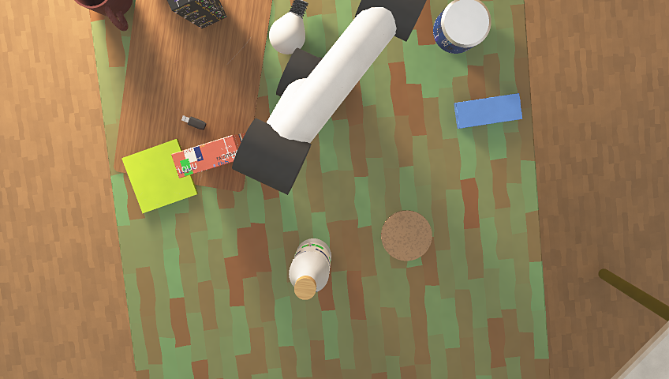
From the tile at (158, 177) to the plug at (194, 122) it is 4.3 in.
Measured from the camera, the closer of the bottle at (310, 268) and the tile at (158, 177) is the bottle.
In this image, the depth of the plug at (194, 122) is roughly 45.8 in.
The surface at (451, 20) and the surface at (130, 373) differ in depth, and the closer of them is the surface at (451, 20).
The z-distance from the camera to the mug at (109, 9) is 42.3 in.
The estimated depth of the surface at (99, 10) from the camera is 42.8 in.
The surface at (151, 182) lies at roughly 46.3 in from the camera.
